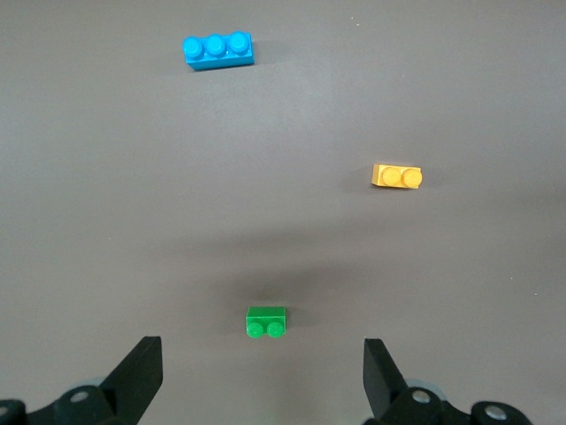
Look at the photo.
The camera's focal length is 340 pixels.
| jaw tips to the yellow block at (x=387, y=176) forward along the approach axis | 34.3 cm. |
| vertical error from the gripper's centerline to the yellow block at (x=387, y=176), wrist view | Up: 9.0 cm. |
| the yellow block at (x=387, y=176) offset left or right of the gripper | Right: 15.8 cm. |
